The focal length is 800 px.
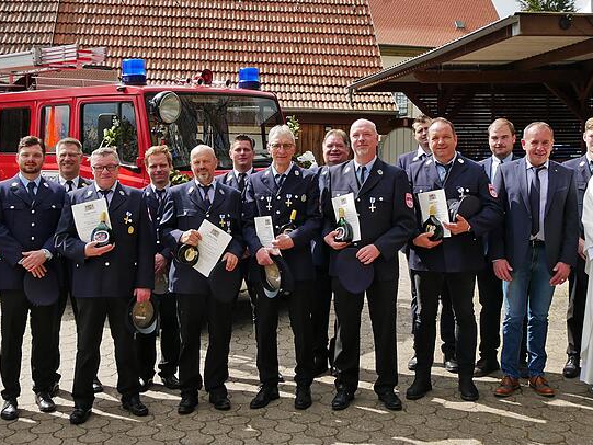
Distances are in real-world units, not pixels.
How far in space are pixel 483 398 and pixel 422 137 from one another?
98.4 inches

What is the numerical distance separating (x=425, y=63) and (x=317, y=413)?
7592 millimetres

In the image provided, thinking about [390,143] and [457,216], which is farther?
[390,143]

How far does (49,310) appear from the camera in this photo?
5.30 m

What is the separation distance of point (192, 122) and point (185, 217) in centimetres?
273

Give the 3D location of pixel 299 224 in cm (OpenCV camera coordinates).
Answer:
(2, 1, 532)

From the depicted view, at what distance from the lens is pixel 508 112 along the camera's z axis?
50.4 feet

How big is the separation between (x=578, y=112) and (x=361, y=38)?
8944 mm

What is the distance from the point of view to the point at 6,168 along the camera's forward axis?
889 cm

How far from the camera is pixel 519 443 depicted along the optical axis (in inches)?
182

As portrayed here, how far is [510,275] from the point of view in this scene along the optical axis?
5411 millimetres

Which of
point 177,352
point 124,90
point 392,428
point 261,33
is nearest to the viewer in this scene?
point 392,428

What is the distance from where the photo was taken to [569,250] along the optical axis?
5356mm

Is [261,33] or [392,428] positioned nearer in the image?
[392,428]

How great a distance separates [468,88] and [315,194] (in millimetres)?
10217

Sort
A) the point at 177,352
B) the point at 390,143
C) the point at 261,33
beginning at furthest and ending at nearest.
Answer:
the point at 390,143 → the point at 261,33 → the point at 177,352

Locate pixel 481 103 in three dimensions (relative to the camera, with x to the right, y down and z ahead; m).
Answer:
(3.64, -2.33, 15.58)

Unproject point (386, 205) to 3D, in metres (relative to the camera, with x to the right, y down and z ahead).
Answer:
(0.59, -0.11, 5.21)

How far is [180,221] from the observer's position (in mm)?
5304

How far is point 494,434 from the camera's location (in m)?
4.77

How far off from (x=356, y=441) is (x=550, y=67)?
9.52 m

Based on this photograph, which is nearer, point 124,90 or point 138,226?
point 138,226

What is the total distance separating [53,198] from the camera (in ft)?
17.4
